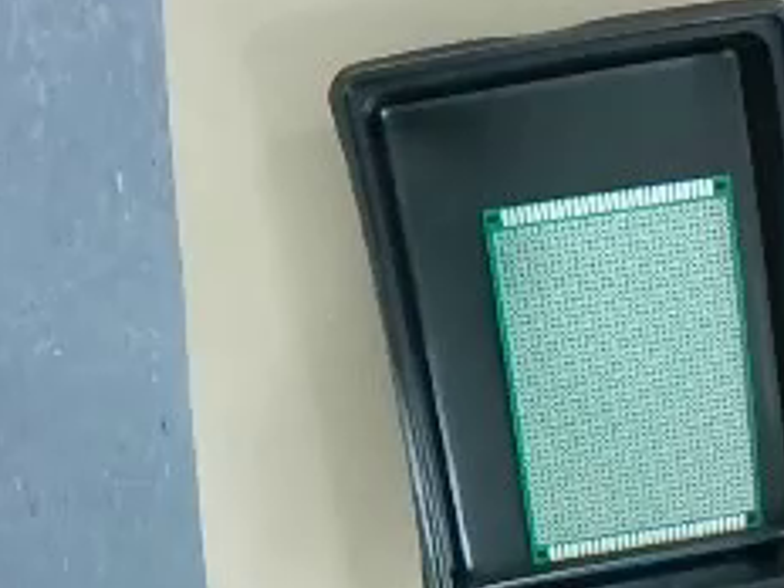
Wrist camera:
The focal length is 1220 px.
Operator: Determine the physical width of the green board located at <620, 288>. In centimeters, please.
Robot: Somewhere near 7.9 centimeters.
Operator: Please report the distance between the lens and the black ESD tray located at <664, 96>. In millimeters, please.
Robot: Maybe 359 millimeters.
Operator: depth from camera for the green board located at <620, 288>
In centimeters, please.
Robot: Somewhere near 37.9 centimeters.
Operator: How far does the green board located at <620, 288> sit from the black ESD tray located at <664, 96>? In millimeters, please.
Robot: Around 63 millimeters, point to point.
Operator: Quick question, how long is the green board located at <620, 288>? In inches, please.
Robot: My estimate is 4.7 inches.
